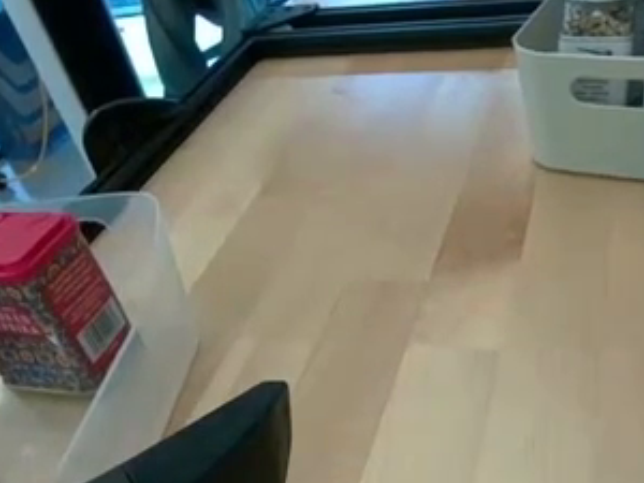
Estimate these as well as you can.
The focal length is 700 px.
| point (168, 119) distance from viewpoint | 58.6 cm |
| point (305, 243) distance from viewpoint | 43.0 cm |
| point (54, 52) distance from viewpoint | 134.2 cm |
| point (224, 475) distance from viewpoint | 7.8 cm |
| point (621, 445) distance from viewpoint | 26.5 cm |
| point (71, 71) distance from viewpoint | 136.7 cm |
